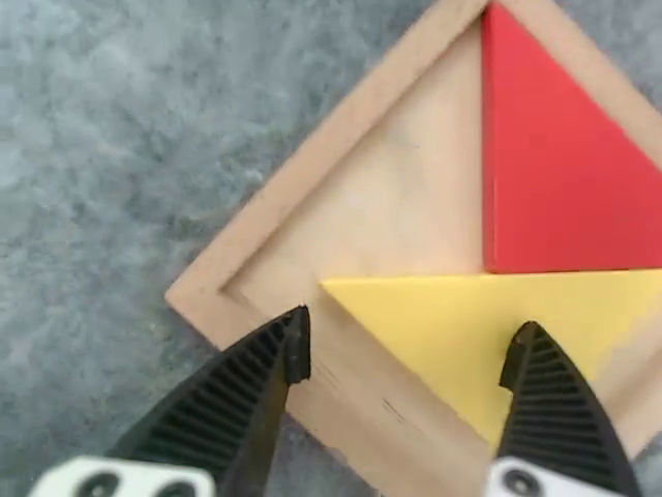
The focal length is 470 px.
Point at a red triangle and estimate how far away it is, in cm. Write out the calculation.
Location: (559, 176)
Edge pixels: (483, 138), (629, 138)
Size in the image = 629 − 483 = 146 px
Actual size ≈ 3.9 cm
Distance = focal length × actual size ÷ size in the image = 470 × 3.9 ÷ 146 = 12.6 cm
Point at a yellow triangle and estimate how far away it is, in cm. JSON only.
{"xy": [455, 331], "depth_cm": 12.8}
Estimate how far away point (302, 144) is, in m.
0.127
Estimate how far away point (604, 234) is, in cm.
12.7
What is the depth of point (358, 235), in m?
0.129
